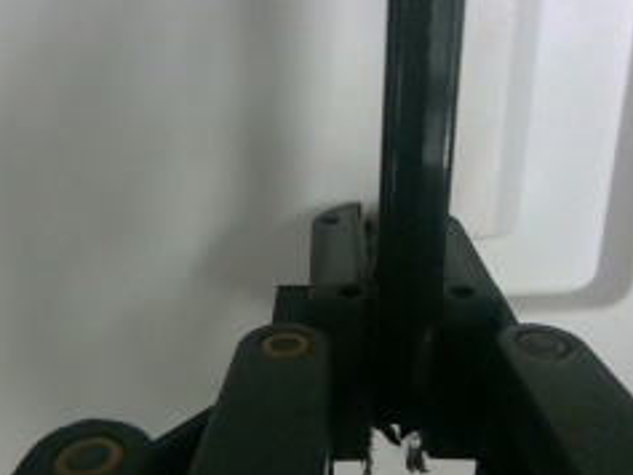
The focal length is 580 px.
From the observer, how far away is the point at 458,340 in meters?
0.082

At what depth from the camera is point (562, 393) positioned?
6.6 cm

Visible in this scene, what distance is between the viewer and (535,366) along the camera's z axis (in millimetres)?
71

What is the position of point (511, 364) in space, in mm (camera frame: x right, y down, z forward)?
(24, 16, 72)

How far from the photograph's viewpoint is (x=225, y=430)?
6.1cm

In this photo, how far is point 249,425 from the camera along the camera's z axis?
62 mm

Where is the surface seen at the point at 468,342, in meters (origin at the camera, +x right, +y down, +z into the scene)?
(0.021, 0.015, 0.082)

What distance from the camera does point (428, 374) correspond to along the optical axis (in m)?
0.083

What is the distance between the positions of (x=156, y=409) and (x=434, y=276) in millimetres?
140

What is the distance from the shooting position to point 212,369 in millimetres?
188

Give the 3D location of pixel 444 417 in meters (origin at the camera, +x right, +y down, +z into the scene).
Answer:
(0.018, 0.026, 0.083)

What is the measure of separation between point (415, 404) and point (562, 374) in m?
0.022

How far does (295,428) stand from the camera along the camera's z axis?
0.061m

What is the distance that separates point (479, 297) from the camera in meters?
0.084
